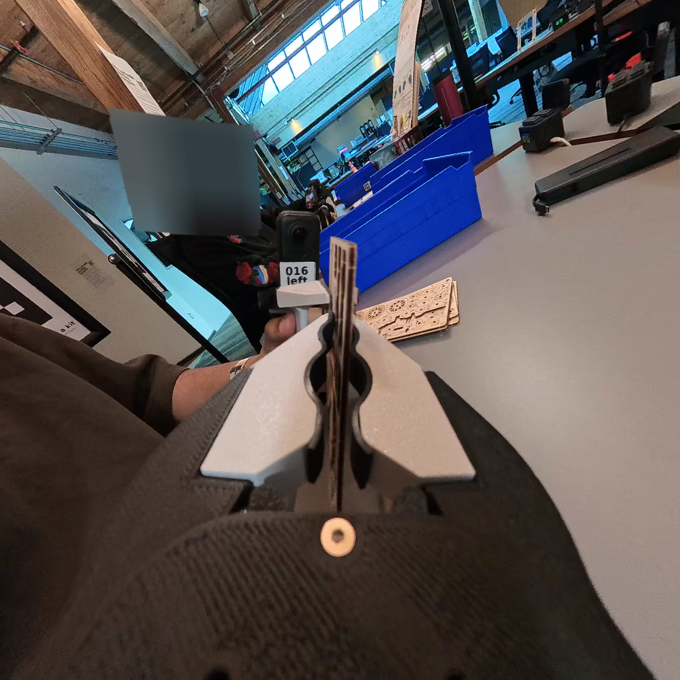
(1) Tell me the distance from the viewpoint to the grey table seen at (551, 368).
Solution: About 21.4 centimeters.
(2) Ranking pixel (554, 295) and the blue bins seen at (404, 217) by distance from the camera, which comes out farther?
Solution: The blue bins seen at (404, 217).
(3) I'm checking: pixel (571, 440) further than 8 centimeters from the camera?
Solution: Yes.
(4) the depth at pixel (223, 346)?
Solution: About 379.8 centimeters.
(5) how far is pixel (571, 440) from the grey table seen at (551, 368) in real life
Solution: About 6.0 centimeters.
